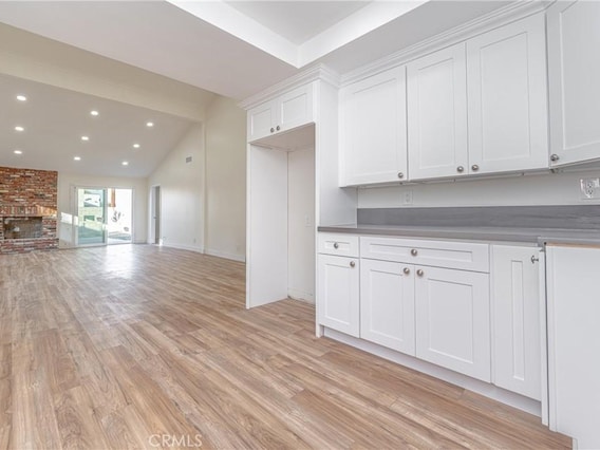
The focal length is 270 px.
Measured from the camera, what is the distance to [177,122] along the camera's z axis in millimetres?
7596

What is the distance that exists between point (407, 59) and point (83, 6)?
88.7 inches

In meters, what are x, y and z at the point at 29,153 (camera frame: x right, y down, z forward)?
(-7.48, -1.97, 7.57)

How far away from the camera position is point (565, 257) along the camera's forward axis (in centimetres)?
122

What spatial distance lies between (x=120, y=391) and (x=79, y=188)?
10254 millimetres

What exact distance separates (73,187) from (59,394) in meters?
10.0

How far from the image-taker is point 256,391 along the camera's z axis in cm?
164

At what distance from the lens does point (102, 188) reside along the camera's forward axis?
9853 mm

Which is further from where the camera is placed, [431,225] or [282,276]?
[282,276]

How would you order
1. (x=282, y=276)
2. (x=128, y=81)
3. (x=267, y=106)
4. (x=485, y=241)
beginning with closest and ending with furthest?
(x=485, y=241)
(x=267, y=106)
(x=282, y=276)
(x=128, y=81)

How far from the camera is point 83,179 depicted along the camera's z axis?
9397 millimetres

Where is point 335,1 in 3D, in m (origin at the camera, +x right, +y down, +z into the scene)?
(0.26, -1.66, 1.99)

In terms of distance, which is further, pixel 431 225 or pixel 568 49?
pixel 431 225

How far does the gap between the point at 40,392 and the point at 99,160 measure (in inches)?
358

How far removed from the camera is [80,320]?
2770mm

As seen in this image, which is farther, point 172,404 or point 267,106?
point 267,106

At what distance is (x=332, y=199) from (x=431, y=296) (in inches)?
48.0

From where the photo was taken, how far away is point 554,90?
4.98 ft

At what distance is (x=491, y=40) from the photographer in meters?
1.76

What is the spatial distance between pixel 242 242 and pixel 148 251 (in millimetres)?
3673

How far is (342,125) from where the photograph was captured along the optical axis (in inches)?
102

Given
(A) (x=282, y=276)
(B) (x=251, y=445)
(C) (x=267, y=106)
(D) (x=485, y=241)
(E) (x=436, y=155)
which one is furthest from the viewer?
(A) (x=282, y=276)

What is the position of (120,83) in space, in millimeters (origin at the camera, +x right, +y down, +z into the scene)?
(-3910, -3085, 5956)
